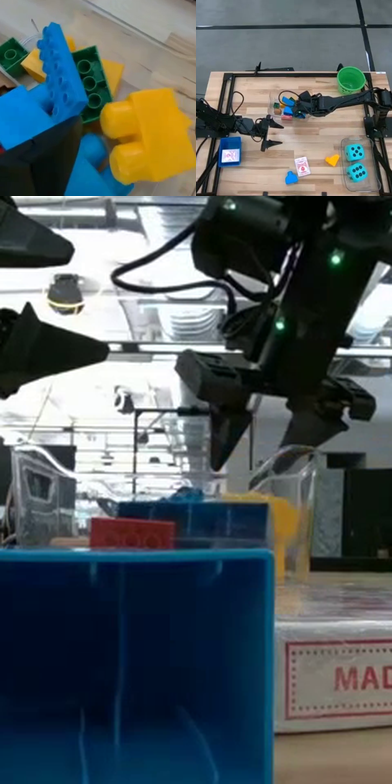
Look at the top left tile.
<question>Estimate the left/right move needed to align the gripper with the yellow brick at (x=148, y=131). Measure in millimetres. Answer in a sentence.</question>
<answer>It comes to 9 millimeters right.</answer>
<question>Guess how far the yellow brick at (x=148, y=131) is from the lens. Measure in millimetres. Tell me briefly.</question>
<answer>About 141 millimeters from the camera.</answer>
